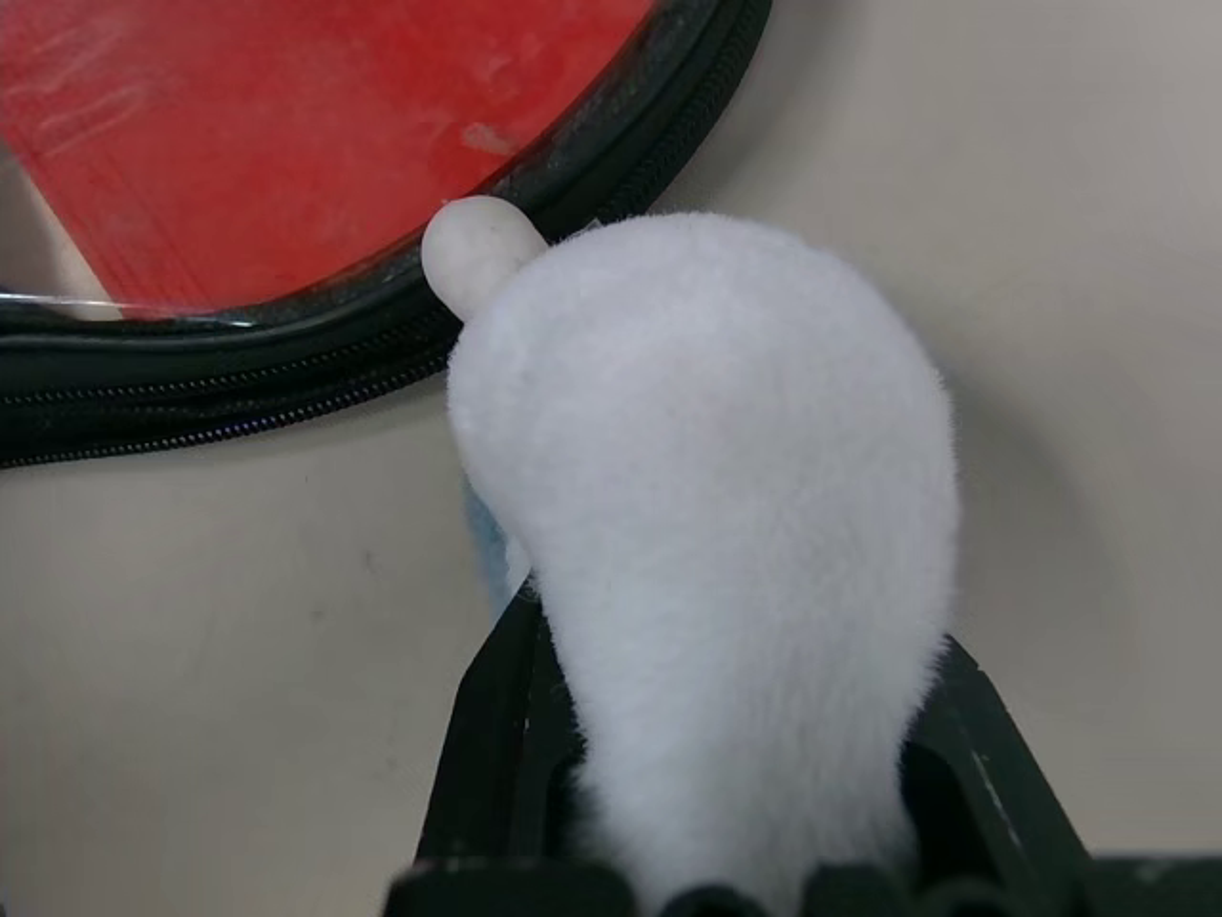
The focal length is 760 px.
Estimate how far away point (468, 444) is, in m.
0.07
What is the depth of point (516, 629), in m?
0.07
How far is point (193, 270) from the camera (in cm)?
12.8
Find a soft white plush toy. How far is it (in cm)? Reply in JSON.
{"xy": [701, 425], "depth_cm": 5.8}
